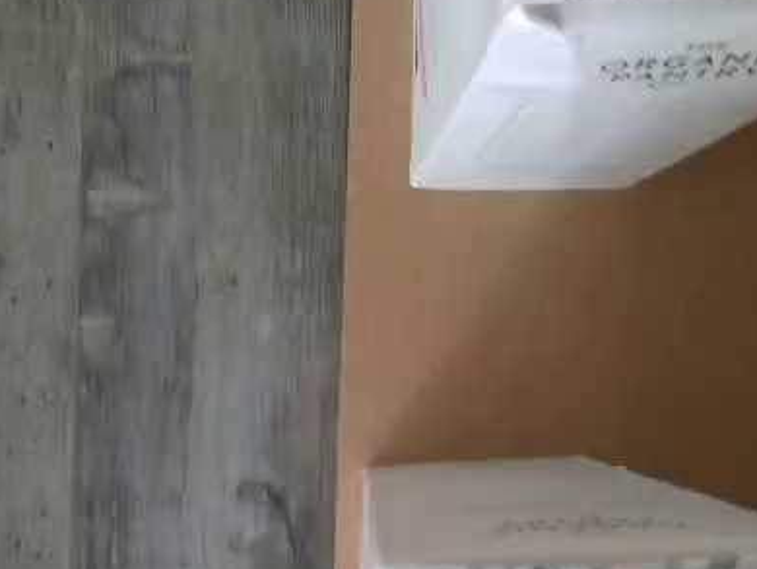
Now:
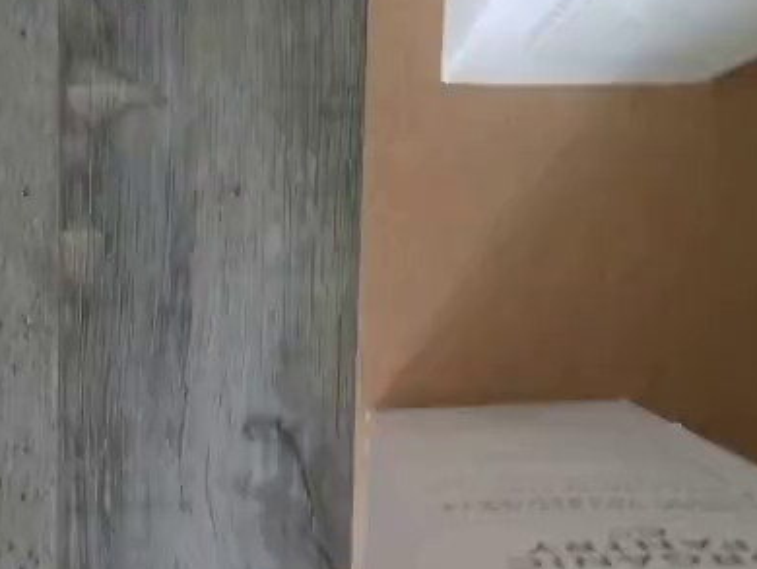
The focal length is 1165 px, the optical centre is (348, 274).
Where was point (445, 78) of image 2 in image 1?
[413, 183]
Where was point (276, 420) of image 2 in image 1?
[266, 484]
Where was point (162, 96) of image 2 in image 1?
[169, 199]
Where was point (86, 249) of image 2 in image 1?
[100, 333]
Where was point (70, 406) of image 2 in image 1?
[84, 473]
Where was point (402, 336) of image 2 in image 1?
[378, 404]
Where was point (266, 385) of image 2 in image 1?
[258, 452]
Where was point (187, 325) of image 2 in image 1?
[188, 400]
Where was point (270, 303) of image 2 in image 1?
[262, 381]
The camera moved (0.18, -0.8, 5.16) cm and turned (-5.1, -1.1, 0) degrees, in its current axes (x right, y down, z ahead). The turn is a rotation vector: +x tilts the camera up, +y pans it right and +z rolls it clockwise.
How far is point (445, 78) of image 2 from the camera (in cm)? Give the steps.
In image 1: (413, 183)
Lens distortion: small
Corrected for the turn = (413, 183) rotated by (5.1, 1.1, 0) degrees = (436, 77)
Parallax in x = 436 − 445 = -9 px, too small to triangulate
Depth by eye ≈ 29.0 cm
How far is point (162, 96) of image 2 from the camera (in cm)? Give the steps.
In image 1: (169, 199)
Lens distortion: small
Corrected for the turn = (169, 199) rotated by (5.1, 1.1, 0) degrees = (190, 94)
Parallax in x = 190 − 162 = 28 px
Pixels from centre = 190 − 348 = -158 px
Depth = (focal length × move right − pixels from centre × move ahead) / parallax = (1165 × 0.18 − (-158) × 5.16) / 28 = (209.7 − (-815.28)) / 28 = 1024.98 / 28 = 36.6 cm
